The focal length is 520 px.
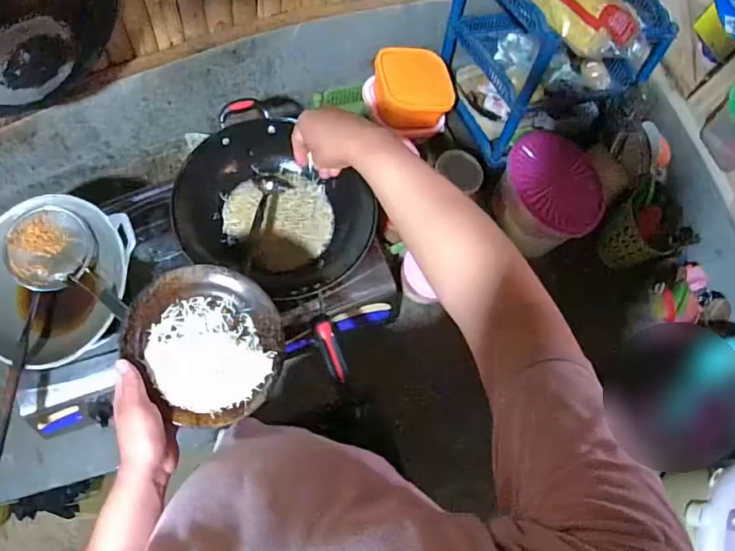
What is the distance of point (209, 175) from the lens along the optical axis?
2.638 feet

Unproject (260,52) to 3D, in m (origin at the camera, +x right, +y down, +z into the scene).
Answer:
(-0.173, -0.416, 0.883)

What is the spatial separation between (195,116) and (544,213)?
70.0 cm

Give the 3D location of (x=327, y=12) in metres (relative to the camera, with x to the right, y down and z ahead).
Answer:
(-0.043, -0.480, 0.857)

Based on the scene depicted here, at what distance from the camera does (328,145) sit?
1.863 feet

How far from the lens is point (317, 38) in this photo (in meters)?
0.912

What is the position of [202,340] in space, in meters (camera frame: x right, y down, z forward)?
(-0.192, 0.076, 0.576)

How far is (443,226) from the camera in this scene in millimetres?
487

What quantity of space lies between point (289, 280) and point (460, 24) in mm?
643

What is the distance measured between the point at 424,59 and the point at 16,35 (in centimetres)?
74.6

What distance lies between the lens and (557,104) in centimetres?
104.1

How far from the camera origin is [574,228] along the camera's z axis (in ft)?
3.077

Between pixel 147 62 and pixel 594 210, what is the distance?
0.855 metres

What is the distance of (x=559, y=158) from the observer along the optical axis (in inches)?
37.80

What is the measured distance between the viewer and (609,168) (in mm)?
970

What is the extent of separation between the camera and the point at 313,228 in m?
0.873
